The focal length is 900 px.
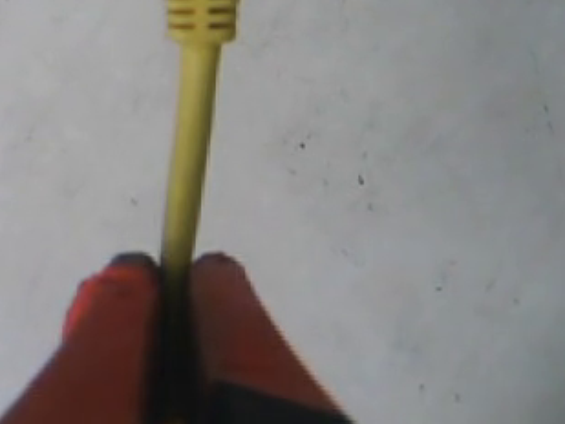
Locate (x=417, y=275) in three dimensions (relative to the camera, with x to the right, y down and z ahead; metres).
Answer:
(0.034, 0.015, 0.239)

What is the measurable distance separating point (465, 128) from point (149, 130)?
0.082 meters

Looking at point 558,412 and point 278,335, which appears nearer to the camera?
point 278,335

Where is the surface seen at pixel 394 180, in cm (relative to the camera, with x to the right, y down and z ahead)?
(2.8, -0.9, 23.8)

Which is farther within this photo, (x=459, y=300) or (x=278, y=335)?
(x=459, y=300)

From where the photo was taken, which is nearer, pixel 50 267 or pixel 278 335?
pixel 278 335

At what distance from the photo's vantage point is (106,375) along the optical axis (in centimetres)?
8.6

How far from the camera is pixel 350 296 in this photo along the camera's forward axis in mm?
241

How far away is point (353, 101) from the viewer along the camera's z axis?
0.238 metres

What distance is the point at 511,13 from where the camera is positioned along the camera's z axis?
9.21 inches

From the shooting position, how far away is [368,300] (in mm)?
240

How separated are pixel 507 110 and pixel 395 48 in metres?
0.031

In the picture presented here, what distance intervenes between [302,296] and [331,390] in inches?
0.94

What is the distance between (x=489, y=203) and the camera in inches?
9.33

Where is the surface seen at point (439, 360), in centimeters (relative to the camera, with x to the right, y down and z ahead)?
(3.8, 3.6, 24.0)

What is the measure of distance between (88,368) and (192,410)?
0.015m

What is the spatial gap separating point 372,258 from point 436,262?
16 mm

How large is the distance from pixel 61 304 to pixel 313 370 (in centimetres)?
6.9

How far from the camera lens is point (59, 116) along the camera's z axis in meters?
0.243

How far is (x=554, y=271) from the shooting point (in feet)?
0.777

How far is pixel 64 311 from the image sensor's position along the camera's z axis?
9.68 inches
